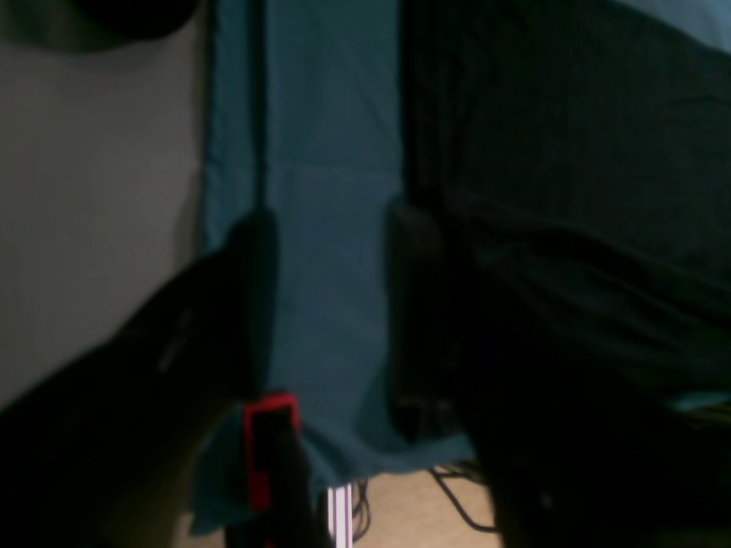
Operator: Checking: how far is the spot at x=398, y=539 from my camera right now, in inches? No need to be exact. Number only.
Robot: 44
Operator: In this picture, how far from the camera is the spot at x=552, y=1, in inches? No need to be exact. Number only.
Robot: 14
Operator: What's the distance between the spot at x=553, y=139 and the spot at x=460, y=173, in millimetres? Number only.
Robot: 98
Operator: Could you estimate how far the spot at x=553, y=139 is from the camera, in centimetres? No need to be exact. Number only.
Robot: 35
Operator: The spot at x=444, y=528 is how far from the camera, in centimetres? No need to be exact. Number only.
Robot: 118
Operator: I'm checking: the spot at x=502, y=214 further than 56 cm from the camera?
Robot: No
